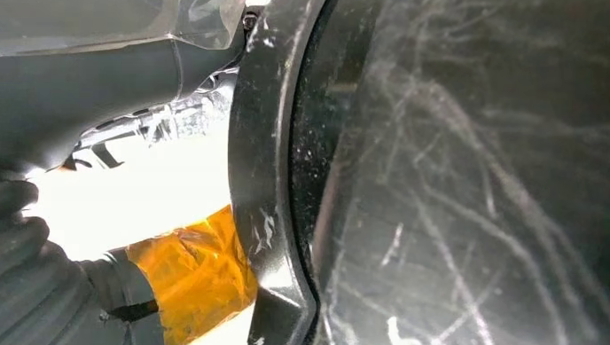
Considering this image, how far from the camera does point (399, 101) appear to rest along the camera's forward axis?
4.2cm

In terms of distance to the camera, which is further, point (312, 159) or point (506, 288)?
point (312, 159)

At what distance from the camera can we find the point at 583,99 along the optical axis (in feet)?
0.102

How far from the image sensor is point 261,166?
7.2 cm

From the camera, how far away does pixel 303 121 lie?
68 mm

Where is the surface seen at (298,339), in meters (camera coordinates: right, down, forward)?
(-0.001, 0.032, 0.074)

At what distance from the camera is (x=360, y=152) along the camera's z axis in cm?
4.4

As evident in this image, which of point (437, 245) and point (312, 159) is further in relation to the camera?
point (312, 159)

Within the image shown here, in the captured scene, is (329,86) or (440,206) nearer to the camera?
(440,206)

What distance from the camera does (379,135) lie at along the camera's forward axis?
4.3cm

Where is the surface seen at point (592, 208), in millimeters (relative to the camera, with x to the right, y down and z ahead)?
(22, 3, 29)

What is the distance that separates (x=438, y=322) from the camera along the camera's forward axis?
0.034 m

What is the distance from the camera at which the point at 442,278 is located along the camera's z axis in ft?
0.113

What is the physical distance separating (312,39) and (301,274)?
0.044m

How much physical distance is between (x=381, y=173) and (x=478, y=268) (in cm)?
1.3

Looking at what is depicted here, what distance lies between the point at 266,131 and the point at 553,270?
51 millimetres

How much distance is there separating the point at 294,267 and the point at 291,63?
1.48 inches

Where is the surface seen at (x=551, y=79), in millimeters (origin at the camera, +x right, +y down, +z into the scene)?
(21, -8, 33)

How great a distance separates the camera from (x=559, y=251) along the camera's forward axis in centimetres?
3.0
